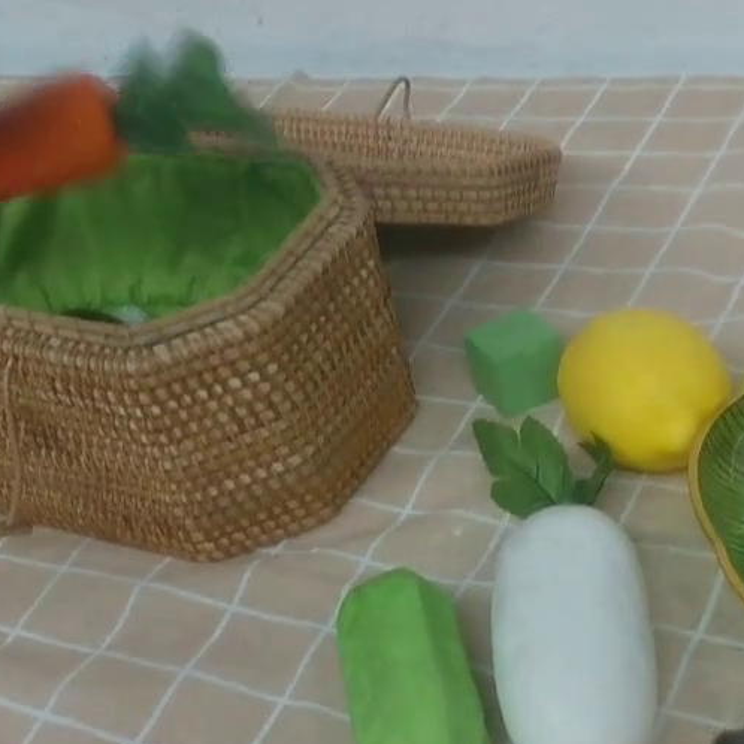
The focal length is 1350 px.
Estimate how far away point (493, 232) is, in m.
0.776
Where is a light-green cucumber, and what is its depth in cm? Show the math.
Location: (414, 704)
Edges: (351, 725), (479, 695)
Apparent size = √((479 - 351)² + (725 - 695)²) = 131 px
Actual size ≈ 4.7 cm
Depth = focal length × actual size / apparent size = 1350 × 4.7 / 131 = 48.4 cm
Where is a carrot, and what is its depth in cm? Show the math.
Location: (42, 144)
Edges: (8, 100), (33, 193)
Apparent size = √((33 - 8)² + (193 - 100)²) = 96 px
Actual size ≈ 3.7 cm
Depth = focal length × actual size / apparent size = 1350 × 3.7 / 96 = 52.0 cm
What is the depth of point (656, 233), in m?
0.732
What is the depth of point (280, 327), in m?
0.545
